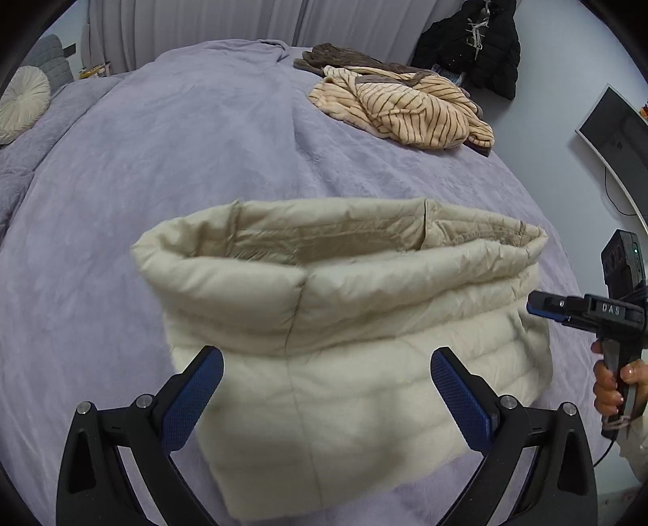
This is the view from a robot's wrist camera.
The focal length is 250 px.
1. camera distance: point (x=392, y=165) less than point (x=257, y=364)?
no
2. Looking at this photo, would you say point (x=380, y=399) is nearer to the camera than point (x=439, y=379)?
no
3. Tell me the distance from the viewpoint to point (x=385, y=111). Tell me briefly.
Looks like 419 mm.
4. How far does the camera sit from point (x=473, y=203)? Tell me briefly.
The depth is 415 mm.
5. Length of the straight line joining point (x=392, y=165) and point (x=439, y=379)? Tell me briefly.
Estimated: 406 mm.
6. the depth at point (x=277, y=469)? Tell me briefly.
114 mm from the camera.
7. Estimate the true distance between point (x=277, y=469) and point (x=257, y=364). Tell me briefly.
They're about 70 mm apart.
